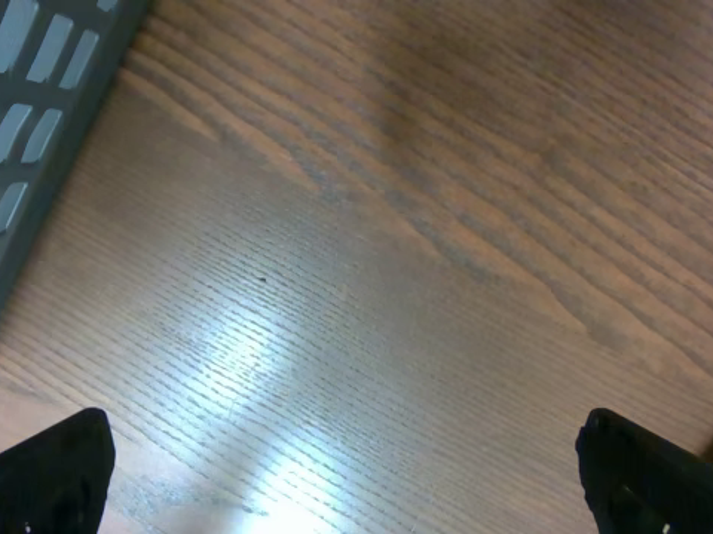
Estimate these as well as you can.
Does pixel (30,166) lie beyond 30cm of the camera? Return a boolean. false
Where along the depth axis is pixel (165,27), counting from the camera in cm? Answer in a sentence. The camera sees pixel (165,27) at a depth of 24.4cm.
From the camera, how far is pixel (321,192) in cm? Answer in a sentence. The estimated depth of pixel (321,192) from the camera is 25.5cm.
What is the depth value of pixel (321,132) in cm? Answer in a sentence. Pixel (321,132) appears at a camera distance of 25.0cm.
Where along the depth axis is pixel (529,202), counting from the camera in cm? Answer in a sentence. The depth of pixel (529,202) is 25.3cm.
